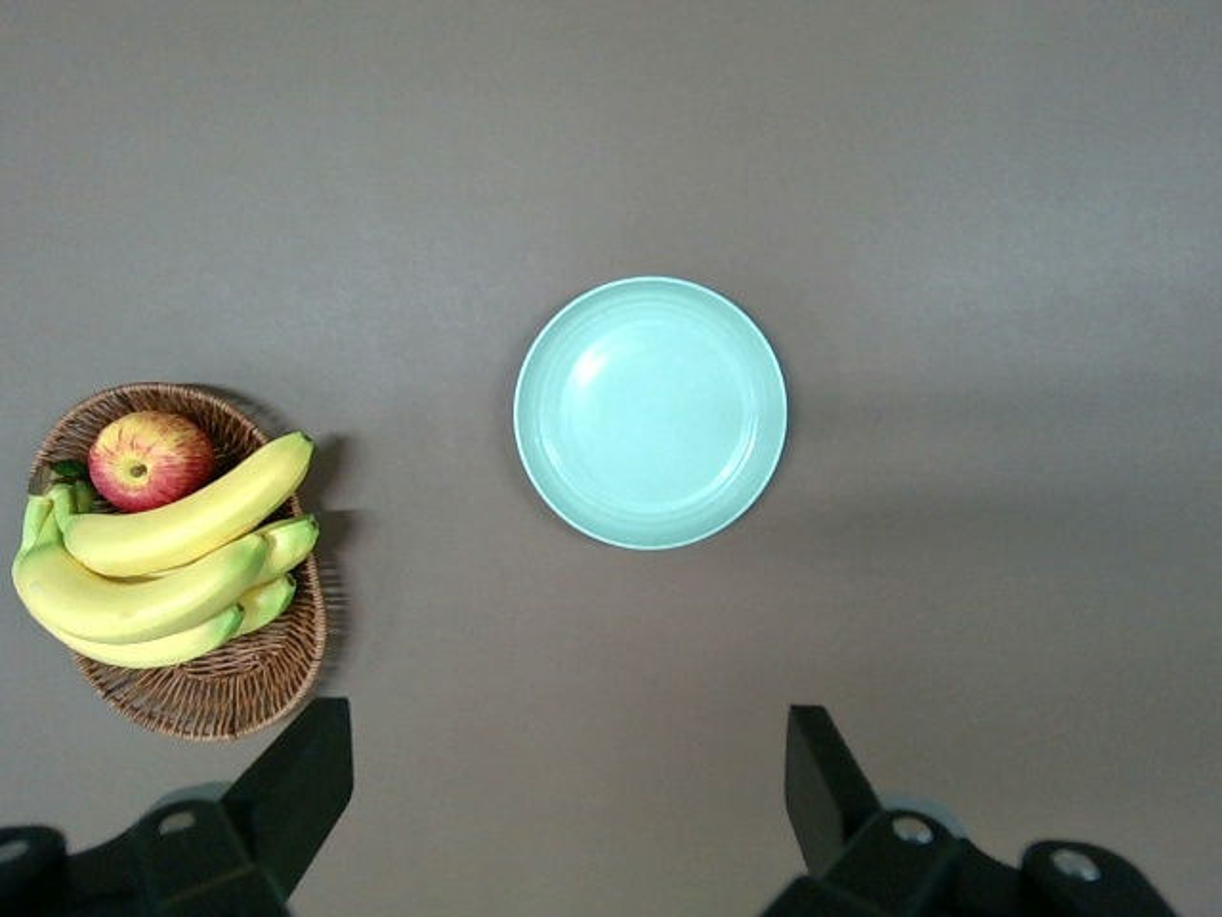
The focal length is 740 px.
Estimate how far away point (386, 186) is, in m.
0.54
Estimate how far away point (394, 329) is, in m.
0.56
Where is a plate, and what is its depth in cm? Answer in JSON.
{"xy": [650, 411], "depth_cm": 55.6}
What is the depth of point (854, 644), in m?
0.59
